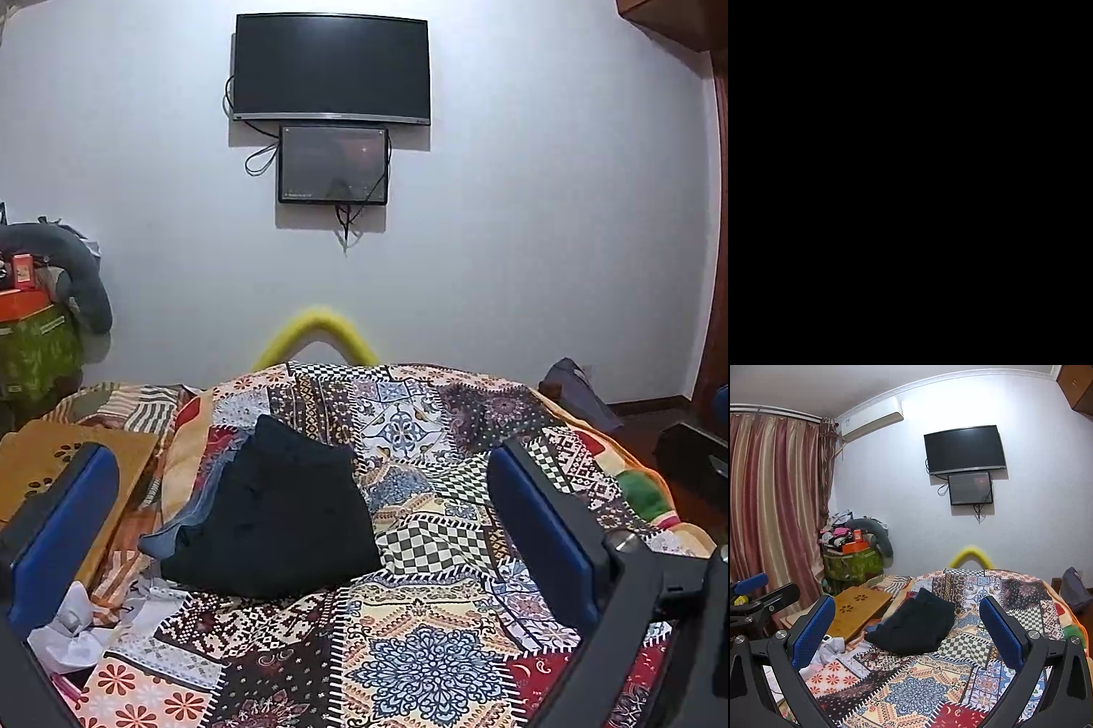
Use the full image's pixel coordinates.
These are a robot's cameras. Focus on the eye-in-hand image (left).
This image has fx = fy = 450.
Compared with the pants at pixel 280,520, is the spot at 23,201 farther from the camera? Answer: Yes
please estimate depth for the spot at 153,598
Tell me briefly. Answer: The range from the camera to the spot at 153,598 is 43.0 cm.
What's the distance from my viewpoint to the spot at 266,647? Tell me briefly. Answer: From where the picture was taken, the spot at 266,647 is about 39.5 cm away.
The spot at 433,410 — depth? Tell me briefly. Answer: Measured from the camera, the spot at 433,410 is 93.4 cm away.
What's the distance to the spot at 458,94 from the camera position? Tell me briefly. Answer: The distance between the lens and the spot at 458,94 is 145.2 cm.
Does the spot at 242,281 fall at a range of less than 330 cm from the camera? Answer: Yes
